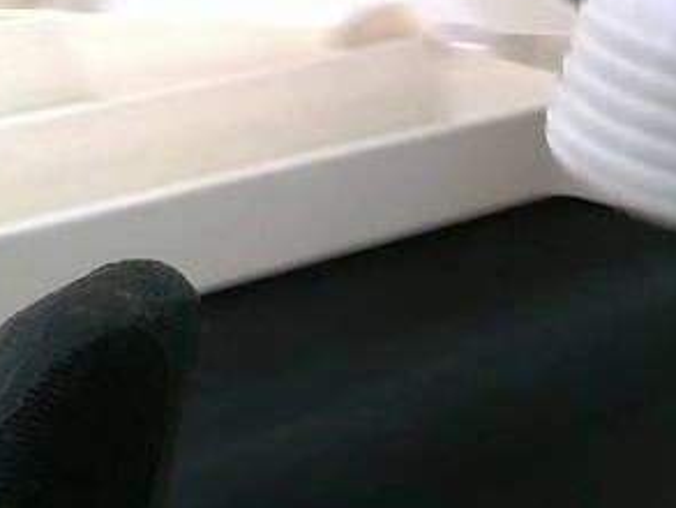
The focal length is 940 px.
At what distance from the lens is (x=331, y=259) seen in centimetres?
27.8

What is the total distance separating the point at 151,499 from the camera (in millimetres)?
88

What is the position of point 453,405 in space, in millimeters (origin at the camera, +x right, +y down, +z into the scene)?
(30, 39, 249)

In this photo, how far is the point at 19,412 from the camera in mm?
71

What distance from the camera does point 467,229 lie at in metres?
0.287

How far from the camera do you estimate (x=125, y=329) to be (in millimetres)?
83

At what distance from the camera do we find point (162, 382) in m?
0.089

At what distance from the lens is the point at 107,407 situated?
79 millimetres

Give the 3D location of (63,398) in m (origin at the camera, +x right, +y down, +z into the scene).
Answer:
(-0.021, 0.011, 0.075)

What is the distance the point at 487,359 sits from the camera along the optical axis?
254 millimetres

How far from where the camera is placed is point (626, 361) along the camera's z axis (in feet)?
0.878
